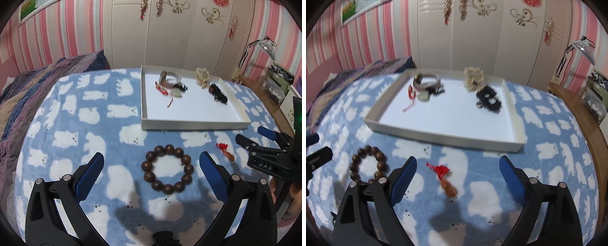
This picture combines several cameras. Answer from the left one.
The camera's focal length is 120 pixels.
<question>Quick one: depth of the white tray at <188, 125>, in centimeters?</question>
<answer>approximately 24.3 centimeters</answer>
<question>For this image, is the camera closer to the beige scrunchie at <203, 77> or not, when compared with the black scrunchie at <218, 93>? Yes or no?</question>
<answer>no</answer>
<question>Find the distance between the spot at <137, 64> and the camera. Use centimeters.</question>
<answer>approximately 104.4 centimeters</answer>
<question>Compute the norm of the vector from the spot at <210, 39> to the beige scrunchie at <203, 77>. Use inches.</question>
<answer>approximately 34.9 inches</answer>
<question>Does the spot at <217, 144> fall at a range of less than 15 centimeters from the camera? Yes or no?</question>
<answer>no</answer>
